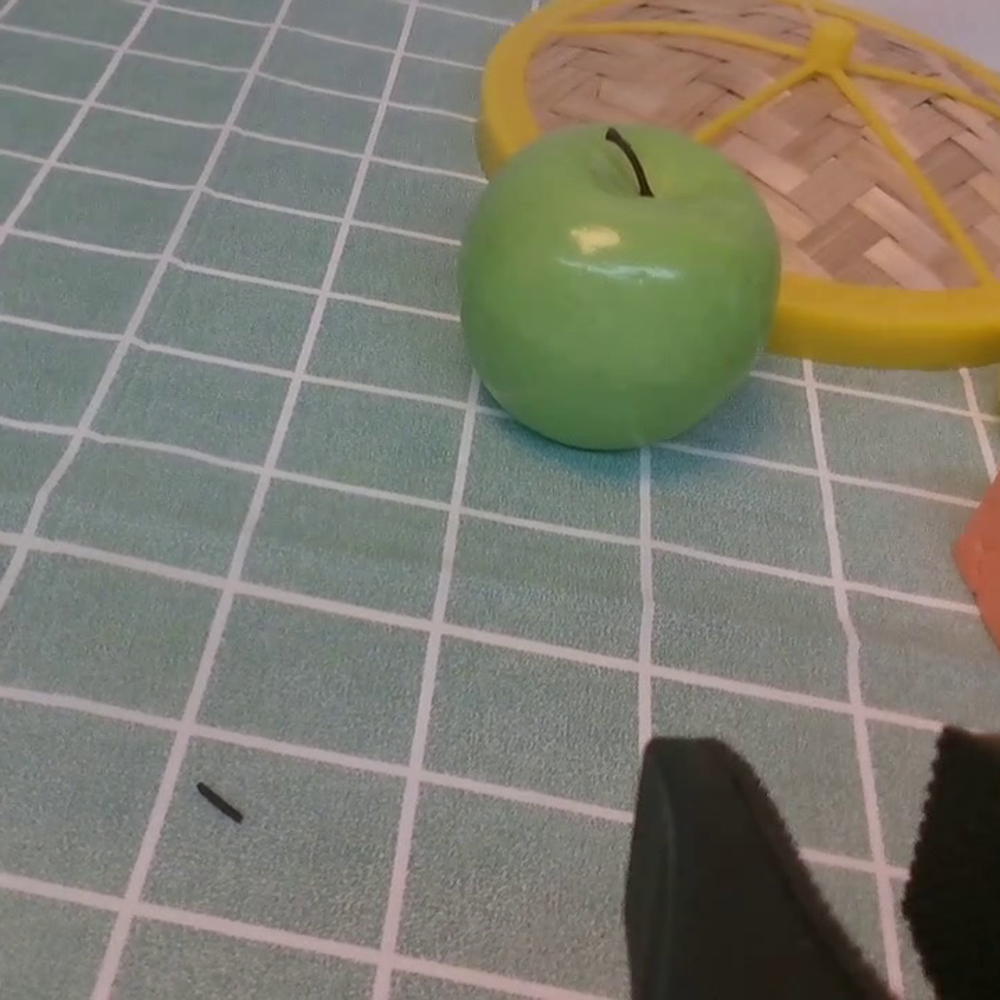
Looking at the green apple at pixel (617, 247), how wide is it? A rough figure will do. Tell me briefly. Just about 8 centimetres.
